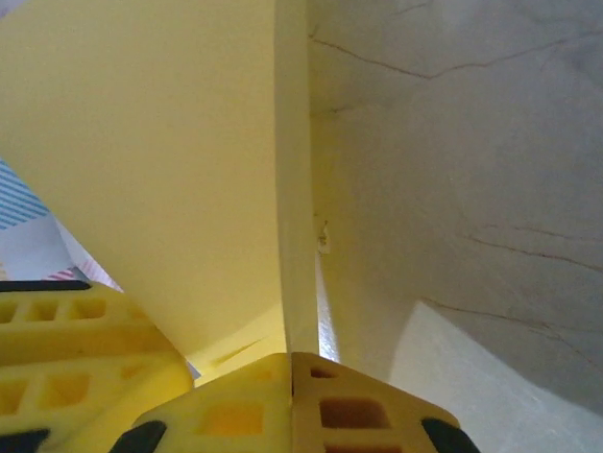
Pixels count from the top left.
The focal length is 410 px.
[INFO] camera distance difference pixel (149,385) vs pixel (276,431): 3.7 centimetres.
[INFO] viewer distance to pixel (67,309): 11.8 centimetres.
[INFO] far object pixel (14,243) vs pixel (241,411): Pixel (14,243).
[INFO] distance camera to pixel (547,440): 8.7 centimetres.
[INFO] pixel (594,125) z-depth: 6.0 centimetres.
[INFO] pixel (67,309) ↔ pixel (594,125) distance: 13.2 centimetres.
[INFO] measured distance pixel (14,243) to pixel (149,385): 57.1 centimetres.
